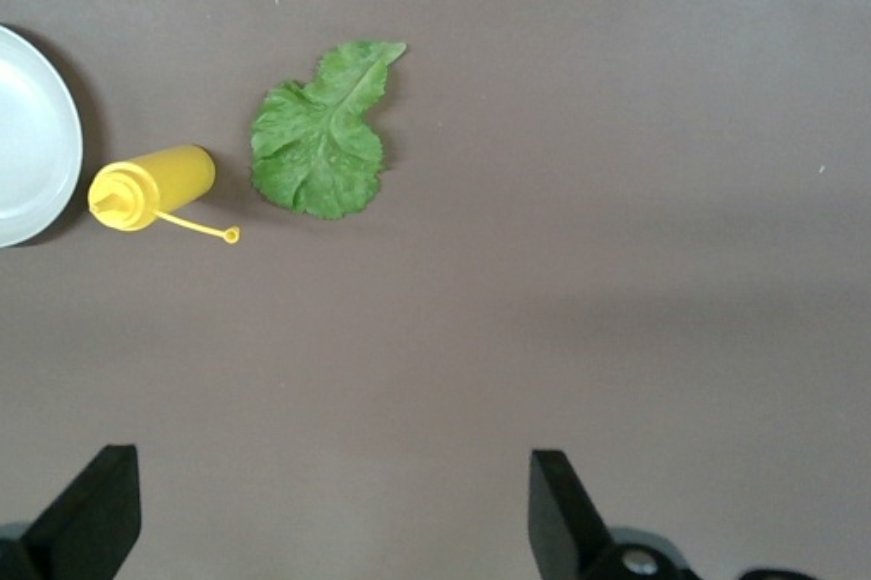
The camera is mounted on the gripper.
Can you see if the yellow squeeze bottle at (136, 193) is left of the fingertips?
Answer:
Yep.
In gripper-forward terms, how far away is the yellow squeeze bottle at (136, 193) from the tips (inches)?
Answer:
The forward offset of the yellow squeeze bottle at (136, 193) from the gripper's fingertips along the gripper's pointing direction is 11.2 in.
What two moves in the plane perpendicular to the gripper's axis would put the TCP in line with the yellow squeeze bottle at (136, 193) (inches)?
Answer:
The in-plane displacement from the gripper axis to the yellow squeeze bottle at (136, 193) amounts to 5.9 in to the left and 1.8 in up.
